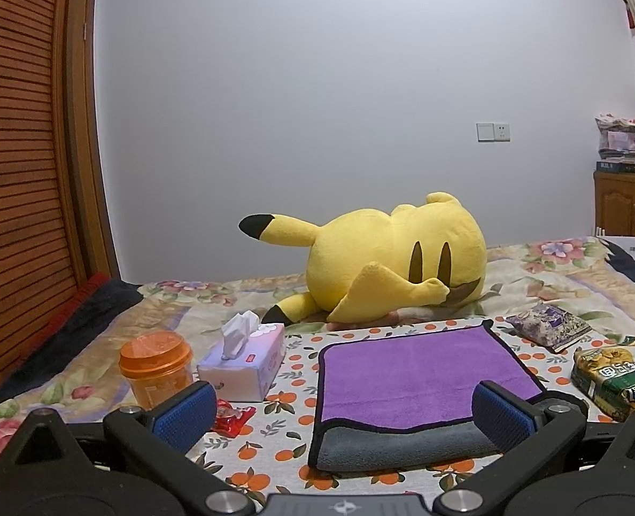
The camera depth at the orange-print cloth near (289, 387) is 541 mm.
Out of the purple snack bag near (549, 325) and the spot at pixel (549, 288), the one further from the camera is the spot at pixel (549, 288).
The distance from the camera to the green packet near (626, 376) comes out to 352 mm.
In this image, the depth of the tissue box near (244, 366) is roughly 502 mm.
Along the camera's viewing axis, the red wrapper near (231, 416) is 456 mm out.
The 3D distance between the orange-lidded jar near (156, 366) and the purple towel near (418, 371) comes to 353 mm.
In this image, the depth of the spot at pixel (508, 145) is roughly 1730 mm.
